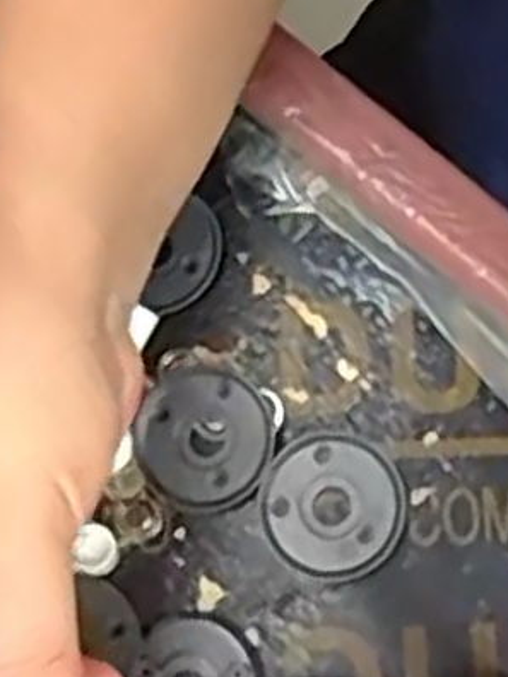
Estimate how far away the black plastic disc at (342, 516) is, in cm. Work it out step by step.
Endpoints: (333, 433), (333, 581)
True size ≈ 4.5 cm
Size in pixels = 581 − 433 = 148 px
Focal length ≈ 1260 px
Distance from the camera = focal length × true size / size in pixels = 1260 × 4.5 / 148 = 38.3 cm
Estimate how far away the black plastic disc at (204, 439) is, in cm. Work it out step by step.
Endpoints: (204, 365), (204, 511)
True size ≈ 4.5 cm
Size in pixels = 511 − 365 = 146 px
Distance from the camera = focal length × true size / size in pixels = 1260 × 4.5 / 146 = 38.8 cm
